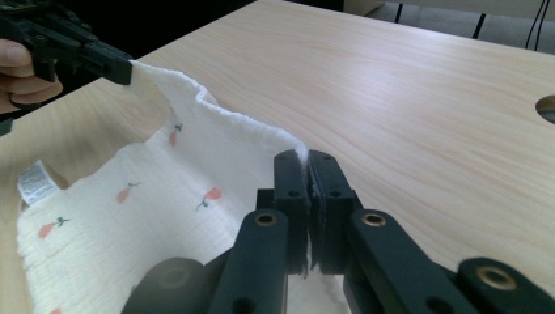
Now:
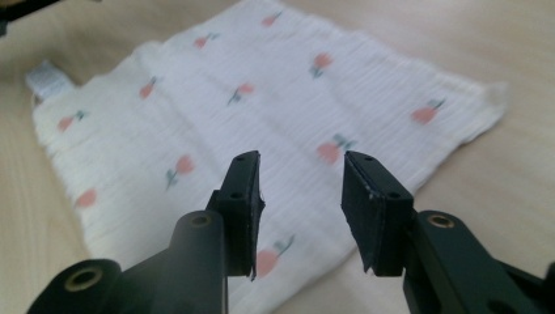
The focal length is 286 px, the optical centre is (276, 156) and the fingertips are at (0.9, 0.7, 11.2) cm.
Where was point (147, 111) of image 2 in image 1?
[122, 218]
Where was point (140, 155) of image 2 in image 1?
[110, 267]
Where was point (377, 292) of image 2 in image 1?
out of view
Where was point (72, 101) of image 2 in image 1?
[55, 206]
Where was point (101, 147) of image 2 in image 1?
[75, 257]
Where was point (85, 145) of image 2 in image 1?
[60, 256]
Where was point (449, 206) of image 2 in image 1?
out of view
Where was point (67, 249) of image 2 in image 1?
out of view
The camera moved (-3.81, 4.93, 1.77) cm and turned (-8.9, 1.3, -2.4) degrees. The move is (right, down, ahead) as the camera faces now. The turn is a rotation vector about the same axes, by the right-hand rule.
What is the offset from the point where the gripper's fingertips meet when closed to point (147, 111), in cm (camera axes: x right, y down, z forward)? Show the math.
Same point in image 1: (122, 218)
Lens distortion: small
Corrected for the turn = (122, 218) rotated by (8.9, -1.3, 2.4) degrees = (115, 167)
Shift in y = 167 − 111 = 56 px
Pixels from centre = 167 − 156 = 11 px
Depth = (focal length × move down − pixels from centre × move ahead) ÷ shift = (286 × 4.93 − 11 × 1.77) ÷ 56 = (1409.98 − 19.47) ÷ 56 = 1390.51 ÷ 56 = 24.8 cm
Right of the camera = (x − centre x) × depth ÷ focal length = (147 − 276) × 24.8 ÷ 286 = -11.2 cm
Down from the camera = (y − centre y) × depth ÷ focal length = (111 − 156) × 24.8 ÷ 286 = -3.9 cm
Offset = (right, down, depth) − fingertips = (-11.2, -3.9, 24.8) − (0.9, 0.7, 11.2) = (-12.1, -4.6, 13.6) cm
Would closing now pinch that exact spot? no
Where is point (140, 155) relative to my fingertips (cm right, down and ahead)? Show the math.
Same point in image 1: (110, 267)
Lens distortion: small
Corrected for the turn = (110, 267) rotated by (8.9, -1.3, 2.4) degrees = (105, 213)
Shift in y = 213 − 155 = 58 px
Pixels from centre = 213 − 156 = 57 px
Depth = (focal length × move down − pixels from centre × move ahead) ÷ shift = (286 × 4.93 − 57 × 1.77) ÷ 58 = (1409.98 − 100.89) ÷ 58 = 1309.09 ÷ 58 = 22.6 cm
Right of the camera ≈ -10.9 cm
Down from the camera ≈ -0.1 cm
Offset = (right, down, depth) − fingertips = (-10.9, -0.1, 22.6) − (0.9, 0.7, 11.2) = (-11.8, -0.8, 11.4) cm
Would closing now pinch that exact spot? no
